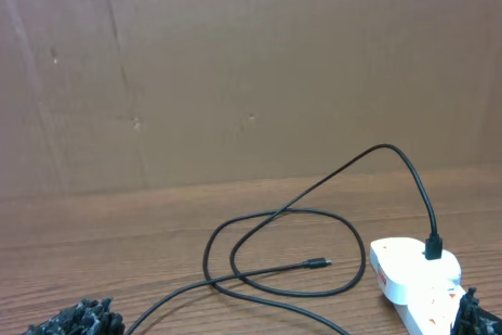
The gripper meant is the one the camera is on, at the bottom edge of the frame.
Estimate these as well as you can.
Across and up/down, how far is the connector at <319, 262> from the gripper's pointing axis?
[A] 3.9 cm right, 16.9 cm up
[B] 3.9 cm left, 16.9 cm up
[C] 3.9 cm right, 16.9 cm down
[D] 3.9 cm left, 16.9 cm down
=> C
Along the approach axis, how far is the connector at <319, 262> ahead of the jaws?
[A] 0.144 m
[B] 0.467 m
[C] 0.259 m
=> C
